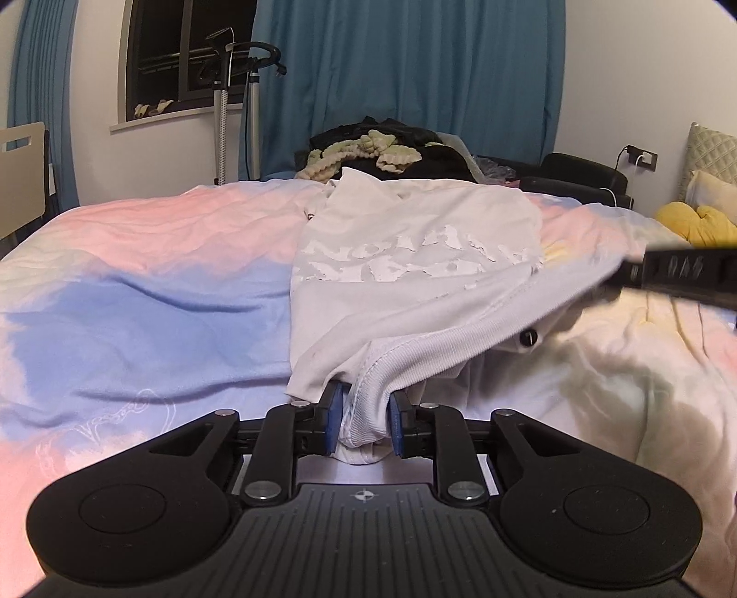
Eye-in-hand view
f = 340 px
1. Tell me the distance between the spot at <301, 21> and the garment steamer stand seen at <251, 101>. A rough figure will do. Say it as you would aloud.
fifty-five centimetres
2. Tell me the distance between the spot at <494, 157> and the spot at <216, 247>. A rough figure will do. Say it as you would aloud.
one hundred eighty centimetres
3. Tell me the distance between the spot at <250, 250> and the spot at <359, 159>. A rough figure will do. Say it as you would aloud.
one hundred seven centimetres
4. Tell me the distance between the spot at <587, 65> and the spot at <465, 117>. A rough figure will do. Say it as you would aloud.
eighty-six centimetres
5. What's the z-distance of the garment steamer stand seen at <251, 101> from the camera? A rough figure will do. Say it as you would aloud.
one hundred six centimetres
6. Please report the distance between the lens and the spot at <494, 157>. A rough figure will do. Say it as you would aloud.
one hundred seventy centimetres
